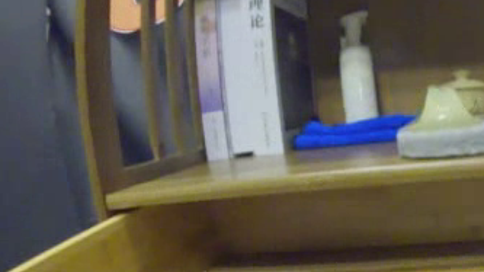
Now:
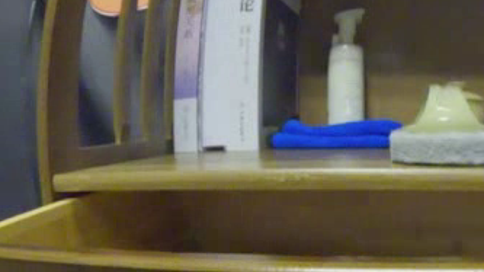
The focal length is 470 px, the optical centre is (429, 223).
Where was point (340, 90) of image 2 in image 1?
[354, 90]
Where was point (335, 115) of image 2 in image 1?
[351, 113]
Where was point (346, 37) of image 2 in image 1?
[353, 38]
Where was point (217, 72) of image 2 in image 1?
[238, 85]
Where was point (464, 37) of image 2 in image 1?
[464, 27]
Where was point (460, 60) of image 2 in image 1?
[462, 50]
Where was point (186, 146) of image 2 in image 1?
[218, 154]
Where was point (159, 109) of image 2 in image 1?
[188, 122]
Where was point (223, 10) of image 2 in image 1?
[235, 28]
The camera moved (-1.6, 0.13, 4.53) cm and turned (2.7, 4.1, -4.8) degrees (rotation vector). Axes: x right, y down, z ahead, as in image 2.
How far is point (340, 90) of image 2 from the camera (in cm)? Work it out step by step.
Same point in image 1: (354, 90)
Lens distortion: too large to triangulate
Depth ~ 54.3 cm
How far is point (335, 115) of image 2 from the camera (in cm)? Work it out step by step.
Same point in image 1: (351, 113)
Lens distortion: too large to triangulate
Depth ~ 54.7 cm
